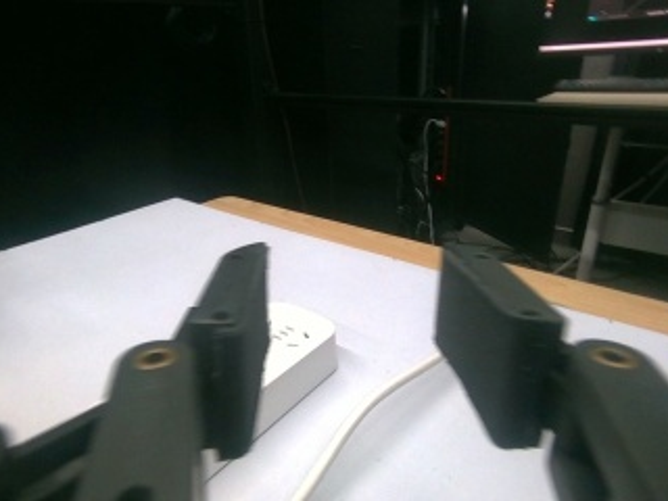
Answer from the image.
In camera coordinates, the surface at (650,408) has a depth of 0.060 m.
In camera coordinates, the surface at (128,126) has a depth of 0.990 m.
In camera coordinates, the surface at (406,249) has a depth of 0.568 m.
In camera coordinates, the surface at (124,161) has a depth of 0.995 m.
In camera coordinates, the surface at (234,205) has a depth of 0.734 m.
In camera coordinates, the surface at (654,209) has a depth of 1.618 m.
